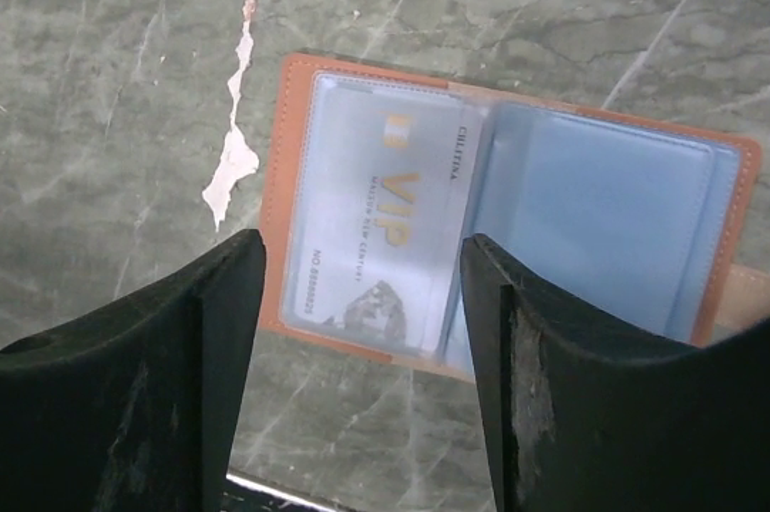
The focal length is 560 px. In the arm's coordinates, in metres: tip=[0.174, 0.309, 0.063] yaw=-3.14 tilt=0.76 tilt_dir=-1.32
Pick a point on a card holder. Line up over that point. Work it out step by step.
Card holder: at (393, 164)
Where the gripper would land: (403, 208)
Offset right in the picture ~ -0.004 m
Offset up in the picture ~ 0.016 m
Picture right, in the arm's axes = (cos(yaw), sin(yaw)) = (cos(-3.14), sin(-3.14)) = (-1.000, -0.002)
Picture up, in the arm's axes = (-sin(yaw), cos(yaw)) = (0.002, -1.000)
Move = offset right * picture right + offset up * picture up = -0.004 * (-1.000, -0.002) + 0.016 * (0.002, -1.000) = (0.004, -0.016) m
Goal = tip + move = (0.174, 0.309) + (0.004, -0.016) = (0.178, 0.293) m
Distance to move = sqrt(0.004**2 + (-0.016)**2) = 0.016 m
Lined up before the move (within 0.02 m)? 0.016 < 0.02, so yes
